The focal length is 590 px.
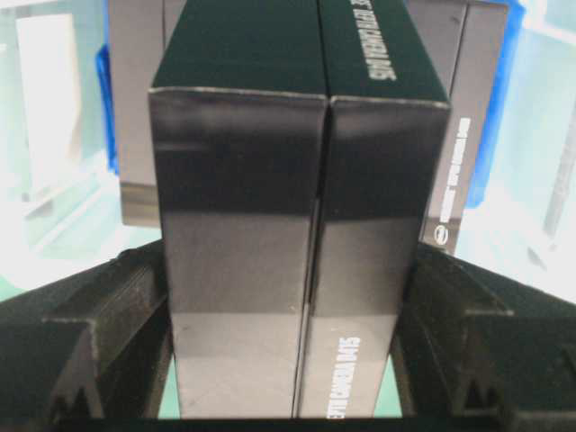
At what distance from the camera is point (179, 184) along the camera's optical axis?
0.361ft

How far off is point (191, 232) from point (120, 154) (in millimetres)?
239

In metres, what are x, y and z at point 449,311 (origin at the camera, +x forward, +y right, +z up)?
(0.101, 0.028, -0.015)

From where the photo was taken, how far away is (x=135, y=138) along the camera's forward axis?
33.6cm

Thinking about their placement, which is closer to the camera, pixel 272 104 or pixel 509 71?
pixel 272 104

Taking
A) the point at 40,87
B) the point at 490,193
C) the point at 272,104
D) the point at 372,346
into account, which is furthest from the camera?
the point at 490,193

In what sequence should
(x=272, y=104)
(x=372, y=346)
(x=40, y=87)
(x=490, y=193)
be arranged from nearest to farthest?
(x=272, y=104)
(x=372, y=346)
(x=40, y=87)
(x=490, y=193)

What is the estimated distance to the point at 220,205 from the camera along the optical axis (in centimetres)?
11.4

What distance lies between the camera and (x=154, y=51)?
31.6cm

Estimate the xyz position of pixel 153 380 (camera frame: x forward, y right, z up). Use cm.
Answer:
(12.6, -2.8, -3.4)

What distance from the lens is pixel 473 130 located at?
316 millimetres

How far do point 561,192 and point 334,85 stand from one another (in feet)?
0.825

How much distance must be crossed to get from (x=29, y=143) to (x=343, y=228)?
27.0cm

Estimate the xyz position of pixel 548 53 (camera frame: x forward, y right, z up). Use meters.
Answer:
(0.344, 0.155, 0.100)

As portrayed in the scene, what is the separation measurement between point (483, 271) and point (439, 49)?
8.45 inches

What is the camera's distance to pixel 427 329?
0.115 meters

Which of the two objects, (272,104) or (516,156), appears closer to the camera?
(272,104)

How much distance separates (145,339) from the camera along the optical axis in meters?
0.127

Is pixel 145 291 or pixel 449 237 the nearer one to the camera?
pixel 145 291

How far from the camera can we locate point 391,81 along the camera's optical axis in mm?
106

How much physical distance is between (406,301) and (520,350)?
4.6 cm

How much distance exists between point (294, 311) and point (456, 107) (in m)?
0.218

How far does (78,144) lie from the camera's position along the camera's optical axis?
0.387 meters
